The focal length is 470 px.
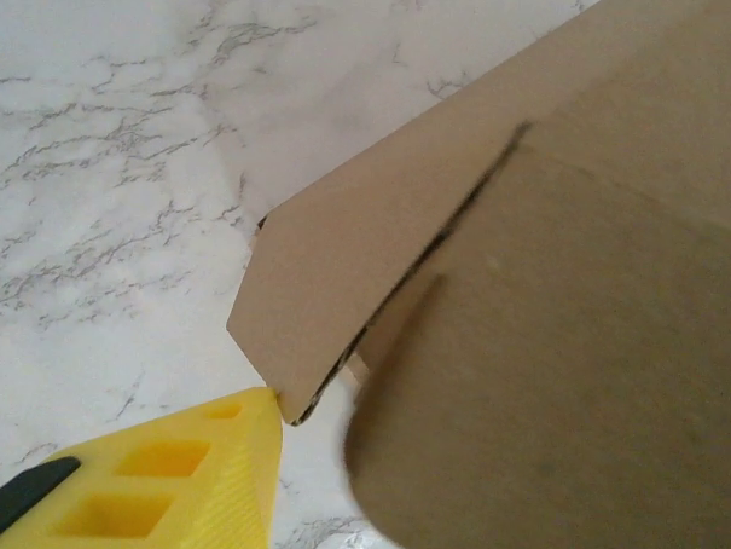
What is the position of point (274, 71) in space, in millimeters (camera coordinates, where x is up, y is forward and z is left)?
(113, 262, 51)

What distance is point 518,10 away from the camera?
315mm

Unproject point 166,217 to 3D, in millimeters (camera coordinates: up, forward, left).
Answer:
(29, 239, 102)

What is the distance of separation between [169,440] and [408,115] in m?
0.252

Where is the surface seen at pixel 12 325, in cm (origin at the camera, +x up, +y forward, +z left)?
(-2.4, 21.6, 16.4)

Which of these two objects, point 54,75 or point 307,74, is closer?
point 54,75

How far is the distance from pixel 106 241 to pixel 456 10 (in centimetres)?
25.1

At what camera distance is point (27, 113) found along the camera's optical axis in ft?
0.734

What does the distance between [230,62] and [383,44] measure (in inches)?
3.64

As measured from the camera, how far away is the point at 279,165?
10.19 inches

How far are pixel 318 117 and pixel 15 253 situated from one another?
16.6 centimetres

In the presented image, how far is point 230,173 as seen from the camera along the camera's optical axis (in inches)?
9.86

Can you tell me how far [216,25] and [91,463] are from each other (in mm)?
253

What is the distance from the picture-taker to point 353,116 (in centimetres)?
27.4

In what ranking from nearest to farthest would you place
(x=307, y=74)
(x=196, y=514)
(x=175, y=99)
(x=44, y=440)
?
(x=196, y=514)
(x=44, y=440)
(x=175, y=99)
(x=307, y=74)

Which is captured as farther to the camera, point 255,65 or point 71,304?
point 255,65

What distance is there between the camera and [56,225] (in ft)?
0.736

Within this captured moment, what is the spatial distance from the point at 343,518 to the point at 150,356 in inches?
5.24

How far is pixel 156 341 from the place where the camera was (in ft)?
0.768

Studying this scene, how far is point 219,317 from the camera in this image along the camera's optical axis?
0.800 ft

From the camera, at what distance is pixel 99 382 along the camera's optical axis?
8.87 inches

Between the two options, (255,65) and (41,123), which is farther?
(255,65)

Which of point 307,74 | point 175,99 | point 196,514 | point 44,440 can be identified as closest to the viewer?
point 196,514
